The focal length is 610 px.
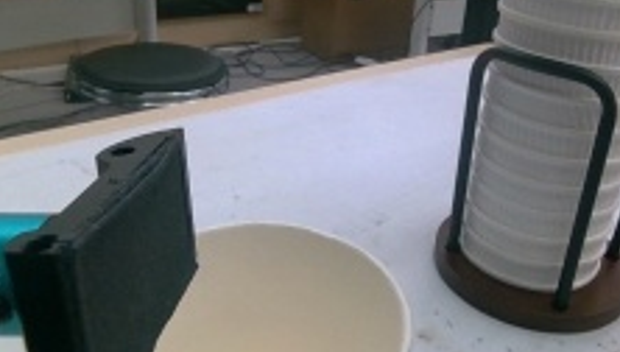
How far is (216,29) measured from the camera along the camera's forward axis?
2.874m

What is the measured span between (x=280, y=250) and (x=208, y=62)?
1.195 metres

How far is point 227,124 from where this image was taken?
498 mm

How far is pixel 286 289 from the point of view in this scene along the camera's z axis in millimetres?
185

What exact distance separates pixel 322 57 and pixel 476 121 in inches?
103.38

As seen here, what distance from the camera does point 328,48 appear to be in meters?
2.813

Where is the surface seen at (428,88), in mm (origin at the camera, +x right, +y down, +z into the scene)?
(122, -90, 607)

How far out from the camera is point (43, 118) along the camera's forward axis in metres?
2.033

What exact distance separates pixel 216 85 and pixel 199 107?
76.2cm

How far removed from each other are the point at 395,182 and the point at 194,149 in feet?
0.489

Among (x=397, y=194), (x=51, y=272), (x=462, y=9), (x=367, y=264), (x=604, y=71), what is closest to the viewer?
(x=51, y=272)

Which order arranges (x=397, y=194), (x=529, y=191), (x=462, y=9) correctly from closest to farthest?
(x=529, y=191)
(x=397, y=194)
(x=462, y=9)

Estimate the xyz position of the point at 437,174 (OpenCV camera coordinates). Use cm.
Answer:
(9.3, -0.1, 43.3)

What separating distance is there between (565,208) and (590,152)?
0.030 metres

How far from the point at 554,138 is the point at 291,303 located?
14.8 cm

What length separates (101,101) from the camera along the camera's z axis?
1.217 m

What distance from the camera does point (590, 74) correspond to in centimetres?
23.7

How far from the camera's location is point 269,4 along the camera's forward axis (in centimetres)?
298.3

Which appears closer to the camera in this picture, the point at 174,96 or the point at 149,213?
the point at 149,213

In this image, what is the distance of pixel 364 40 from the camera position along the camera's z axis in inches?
111.00

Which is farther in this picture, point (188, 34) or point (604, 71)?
point (188, 34)

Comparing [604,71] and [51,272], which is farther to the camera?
[604,71]

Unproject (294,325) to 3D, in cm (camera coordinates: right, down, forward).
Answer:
(-0.4, 4.5, 18.5)
